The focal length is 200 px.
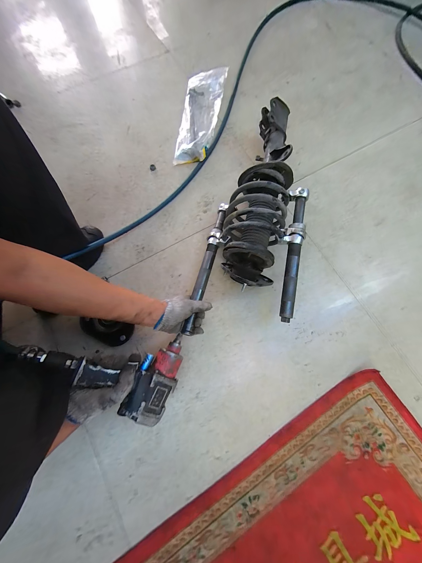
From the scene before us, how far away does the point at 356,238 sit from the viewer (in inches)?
24.51

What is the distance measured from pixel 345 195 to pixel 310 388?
0.620 meters

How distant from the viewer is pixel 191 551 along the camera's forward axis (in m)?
0.430

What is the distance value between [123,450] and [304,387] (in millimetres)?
478

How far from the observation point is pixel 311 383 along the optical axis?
0.515 meters

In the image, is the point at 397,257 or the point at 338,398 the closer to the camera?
the point at 338,398

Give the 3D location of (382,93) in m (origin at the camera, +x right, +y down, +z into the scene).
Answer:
(0.708, -0.775, 0.813)

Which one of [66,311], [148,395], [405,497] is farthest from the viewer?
[405,497]

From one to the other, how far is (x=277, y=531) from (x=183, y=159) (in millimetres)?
1045

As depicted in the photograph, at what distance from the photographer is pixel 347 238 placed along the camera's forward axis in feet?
2.048

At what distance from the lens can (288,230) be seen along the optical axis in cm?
49.6

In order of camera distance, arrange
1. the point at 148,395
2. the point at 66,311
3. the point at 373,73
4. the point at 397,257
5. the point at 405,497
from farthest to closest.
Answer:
1. the point at 373,73
2. the point at 397,257
3. the point at 405,497
4. the point at 148,395
5. the point at 66,311

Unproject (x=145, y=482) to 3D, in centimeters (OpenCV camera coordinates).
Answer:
(-15.6, 47.4, 46.4)

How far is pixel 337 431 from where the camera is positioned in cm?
48.7

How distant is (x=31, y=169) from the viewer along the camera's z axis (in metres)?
0.353

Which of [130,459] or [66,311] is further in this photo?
[130,459]

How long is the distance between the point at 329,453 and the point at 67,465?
0.627 m

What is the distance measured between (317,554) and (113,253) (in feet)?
2.878

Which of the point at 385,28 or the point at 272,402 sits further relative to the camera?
the point at 385,28

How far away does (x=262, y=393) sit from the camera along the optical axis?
20.02 inches

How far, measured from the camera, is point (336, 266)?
0.606 metres

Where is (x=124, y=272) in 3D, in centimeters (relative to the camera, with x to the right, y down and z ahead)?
(-26.0, -2.7, 58.8)

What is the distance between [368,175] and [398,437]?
2.564 ft
